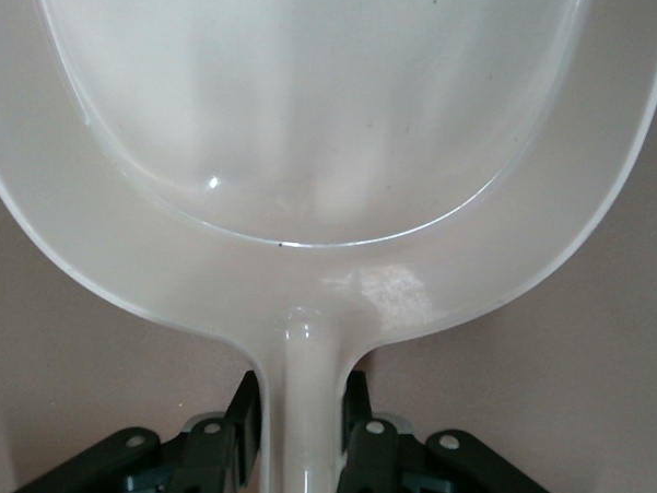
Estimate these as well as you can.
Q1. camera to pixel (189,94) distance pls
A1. approximately 167mm

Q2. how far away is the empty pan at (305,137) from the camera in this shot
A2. approximately 172mm

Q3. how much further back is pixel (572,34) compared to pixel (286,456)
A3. approximately 24mm

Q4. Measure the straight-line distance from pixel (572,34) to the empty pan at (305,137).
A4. approximately 106mm

